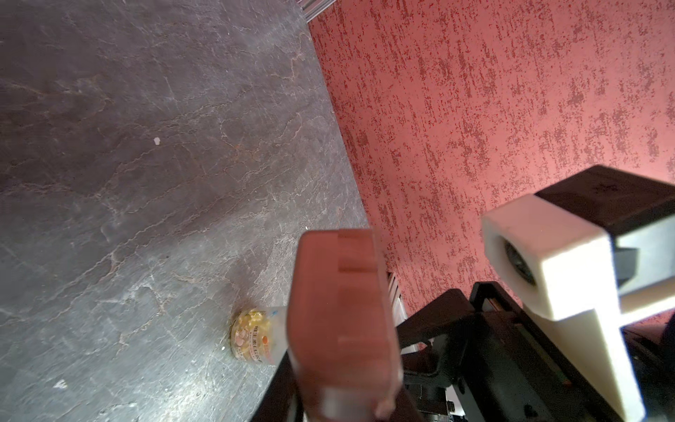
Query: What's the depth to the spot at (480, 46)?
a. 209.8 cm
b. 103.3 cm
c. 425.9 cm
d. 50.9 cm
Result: d.
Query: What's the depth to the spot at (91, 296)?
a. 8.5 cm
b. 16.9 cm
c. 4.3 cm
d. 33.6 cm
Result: b.
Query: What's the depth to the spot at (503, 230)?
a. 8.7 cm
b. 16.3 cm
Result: a.
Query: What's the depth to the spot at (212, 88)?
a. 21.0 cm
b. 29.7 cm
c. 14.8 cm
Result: b.
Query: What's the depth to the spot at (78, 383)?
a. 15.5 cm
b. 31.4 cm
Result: a.
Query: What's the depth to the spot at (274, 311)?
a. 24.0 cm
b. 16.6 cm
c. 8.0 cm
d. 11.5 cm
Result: a.
